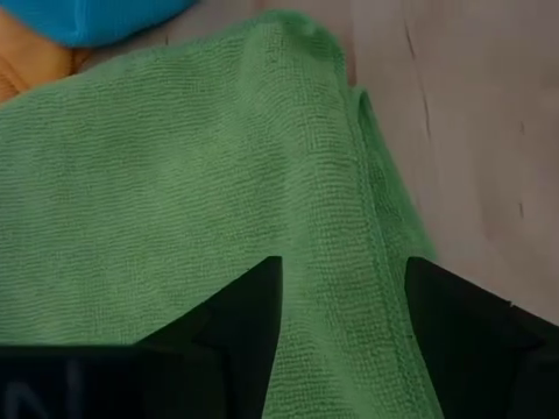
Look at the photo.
> When the green towel at 191,162 is moved to the cloth at 77,22, does it go right or left in the photo?
left
> Say the robot moves its gripper 7.9 cm forward in the direction it's pointing. Would the fingertips end up short of where they'd be level with the cloth at 77,22? Write 1 for yes and 0 for no.
1
> Image question: is the green towel at 191,162 up or down from the cloth at 77,22?
down
> Is the gripper's fingertip position past the green towel at 191,162 after moving 4 cm forward? Write 1 for yes and 0 for no.
0
